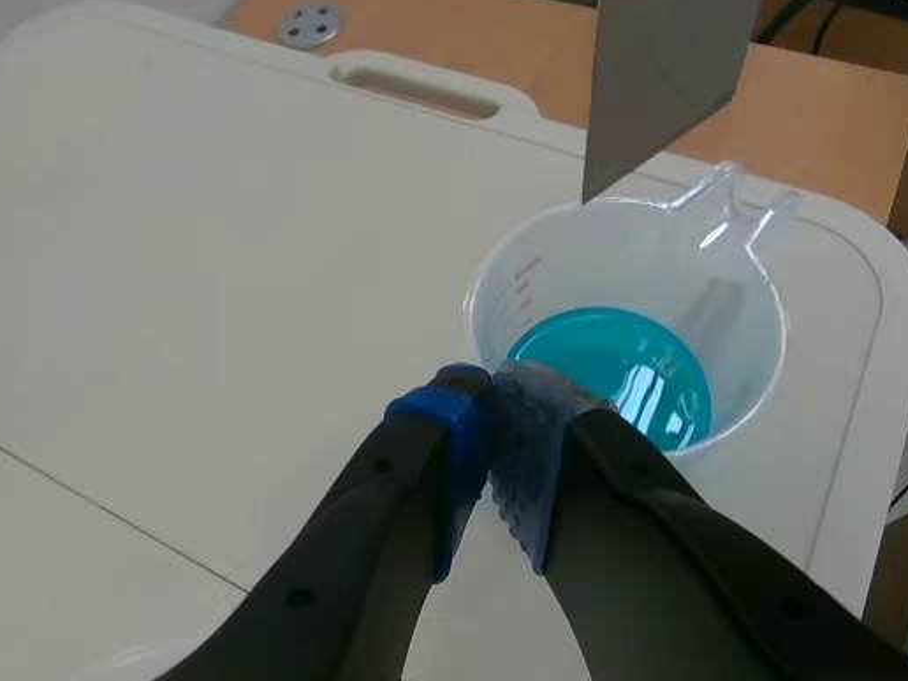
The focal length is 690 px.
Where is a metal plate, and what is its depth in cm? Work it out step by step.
Pixel: (310, 23)
Endpoints: (278, 24), (342, 24)
Size in pixels = 342 - 278 = 64 px
Real size ~ 7.4 cm
Distance from the camera = focal length * real size / size in pixels = 690 * 7.4 / 64 = 79.8 cm
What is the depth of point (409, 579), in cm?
8.2
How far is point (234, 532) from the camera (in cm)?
28.5
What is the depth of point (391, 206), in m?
0.353
